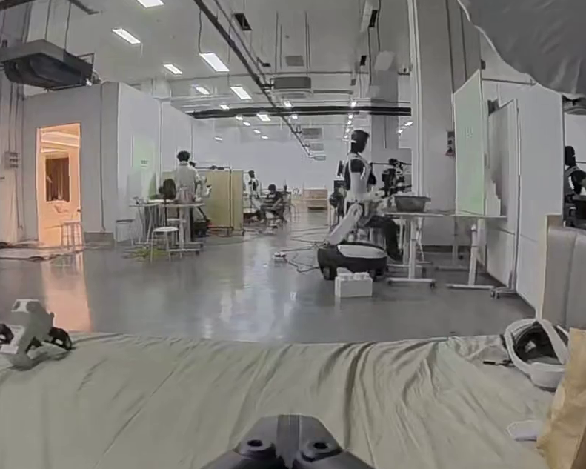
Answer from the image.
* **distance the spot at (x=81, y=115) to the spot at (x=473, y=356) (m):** 7.8
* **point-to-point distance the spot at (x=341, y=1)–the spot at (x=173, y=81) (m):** 3.6
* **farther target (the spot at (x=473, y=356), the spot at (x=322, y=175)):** spot at (x=322, y=175)
